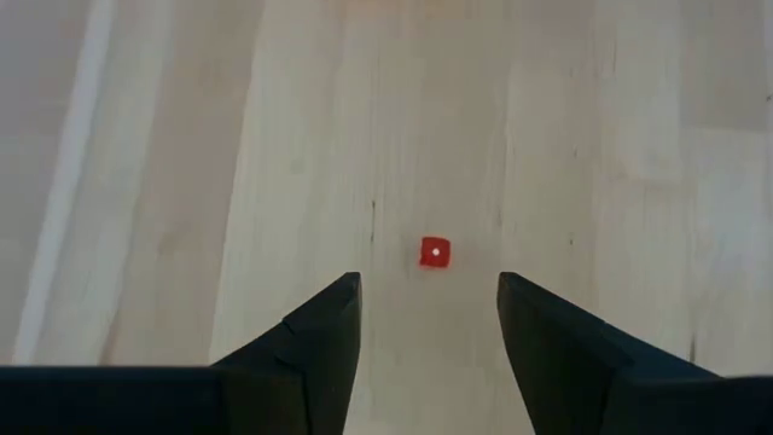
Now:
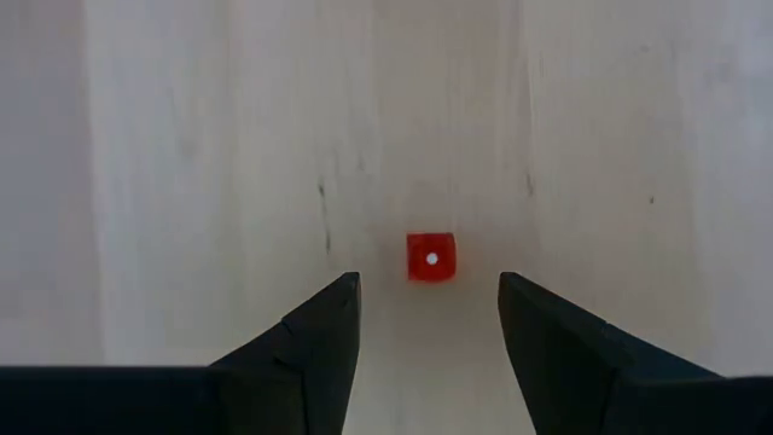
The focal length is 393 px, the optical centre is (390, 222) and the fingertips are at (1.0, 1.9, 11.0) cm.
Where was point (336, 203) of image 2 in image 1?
[381, 213]
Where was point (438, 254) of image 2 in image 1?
[439, 250]
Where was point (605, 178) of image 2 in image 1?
[545, 222]
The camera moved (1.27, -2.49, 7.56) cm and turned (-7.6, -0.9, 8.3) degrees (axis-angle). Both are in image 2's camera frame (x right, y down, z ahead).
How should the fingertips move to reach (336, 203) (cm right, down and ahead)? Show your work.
Match in image 1: (381, 213)
Lens distortion: small
With the camera's turn undone = (381, 213) rotated by (7.6, 0.9, -8.3) degrees = (382, 162)
Parallax in x = 382 − 336 = 46 px
Pixels from centre = 382 − 390 = -8 px
Depth = (focal length × move right − pixels from centre × move ahead) ÷ parallax = (393 × 1.27 − (-8) × 7.56) ÷ 46 = (499.11 − (-60.48)) ÷ 46 = 559.59 ÷ 46 = 12.2 cm
Right of the camera = (x − centre x) × depth ÷ focal length = (336 − 390) × 12.2 ÷ 393 = -1.7 cm
Down from the camera = (y − centre y) × depth ÷ focal length = (203 − 222) × 12.2 ÷ 393 = -0.6 cm
Offset = (right, down, depth) − fingertips = (-1.7, -0.6, 12.2) − (1.0, 1.9, 11.0) = (-2.7, -2.5, 1.2) cm
Is that point where the fingertips would close? no
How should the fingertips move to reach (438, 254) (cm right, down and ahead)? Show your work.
Match in image 1: (439, 250)
Lens distortion: small
With the camera's turn undone = (439, 250) rotated by (7.6, 0.9, -8.3) degrees = (445, 190)
Parallax in y = 190 − 254 = -64 px
Pixels from centre = 190 − 222 = -32 px
Depth = (focal length × move down − pixels from centre × move ahead) ÷ parallax = (393 × (-2.49) − (-32) × 7.56) ÷ (-64) = (-978.57 − (-241.92)) ÷ (-64) = -736.65 ÷ (-64) = 11.5 cm
Right of the camera = (x − centre x) × depth ÷ focal length = (438 − 390) × 11.5 ÷ 393 = 1.4 cm
Down from the camera = (y − centre y) × depth ÷ focal length = (254 − 222) × 11.5 ÷ 393 = 0.9 cm
Offset = (right, down, depth) − fingertips = (1.4, 0.9, 11.5) − (1.0, 1.9, 11.0) = (0.4, -1.0, 0.5) cm
Is that point where the fingertips would close? maybe
